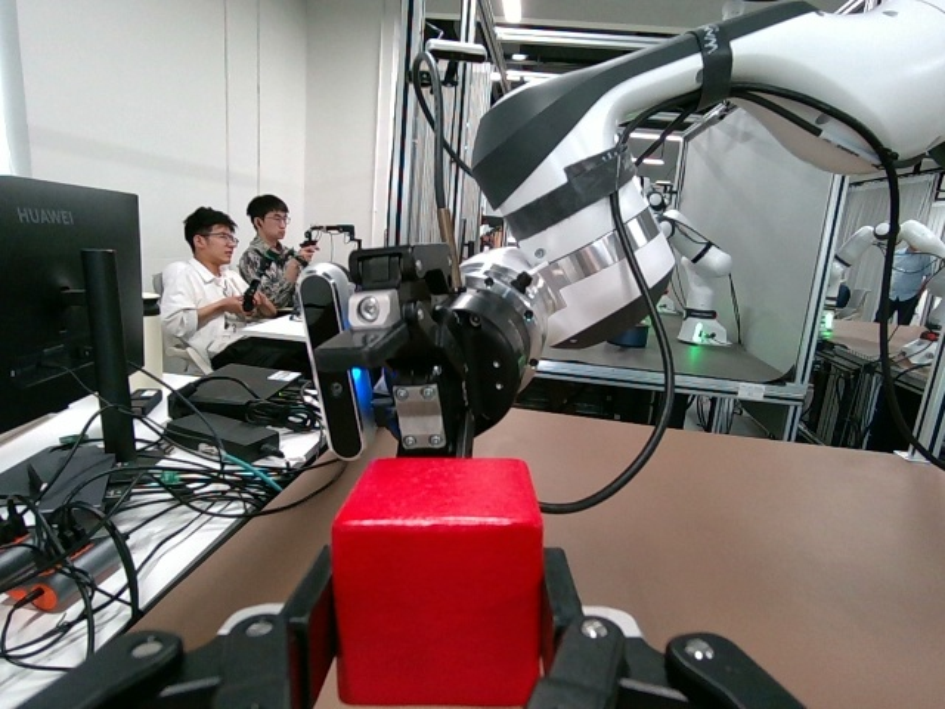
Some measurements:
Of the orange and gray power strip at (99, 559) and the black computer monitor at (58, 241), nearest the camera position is the orange and gray power strip.
